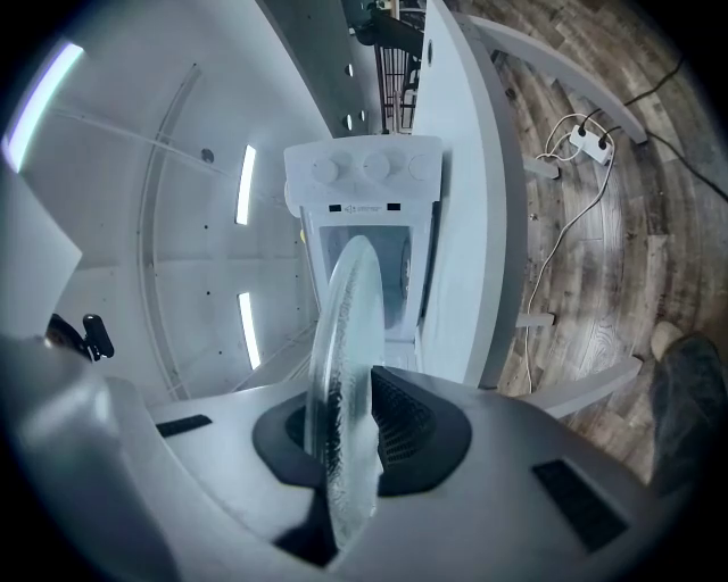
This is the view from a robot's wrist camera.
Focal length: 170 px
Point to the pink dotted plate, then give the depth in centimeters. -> Pink dotted plate not visible
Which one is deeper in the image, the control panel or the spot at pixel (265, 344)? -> spot at pixel (265, 344)
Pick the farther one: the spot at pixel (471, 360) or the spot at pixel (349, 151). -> spot at pixel (349, 151)
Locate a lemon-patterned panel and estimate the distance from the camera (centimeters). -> Not in frame
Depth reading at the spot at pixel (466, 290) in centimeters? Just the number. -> 17.4
